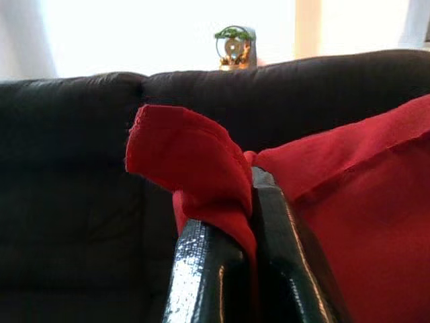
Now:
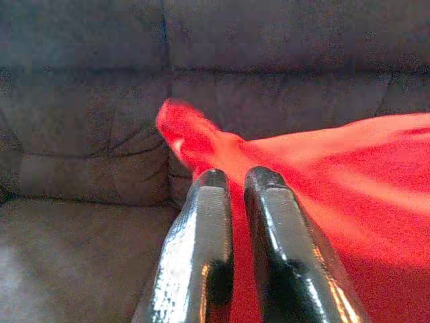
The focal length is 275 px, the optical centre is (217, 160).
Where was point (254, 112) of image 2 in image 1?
hidden
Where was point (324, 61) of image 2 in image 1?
hidden
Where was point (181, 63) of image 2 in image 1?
hidden
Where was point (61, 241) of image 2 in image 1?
out of view
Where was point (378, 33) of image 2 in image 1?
hidden
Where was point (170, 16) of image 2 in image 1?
hidden
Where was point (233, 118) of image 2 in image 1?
hidden
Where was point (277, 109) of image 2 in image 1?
hidden
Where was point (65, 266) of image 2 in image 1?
out of view
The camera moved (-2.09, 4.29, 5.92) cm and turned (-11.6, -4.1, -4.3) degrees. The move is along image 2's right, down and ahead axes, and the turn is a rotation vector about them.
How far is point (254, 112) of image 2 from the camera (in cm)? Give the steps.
Same point in image 1: hidden, so can't triangulate
Estimated depth ~ 50.8 cm
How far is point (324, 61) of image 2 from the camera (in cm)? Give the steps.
Same point in image 1: hidden, so can't triangulate
Estimated depth ~ 45.2 cm
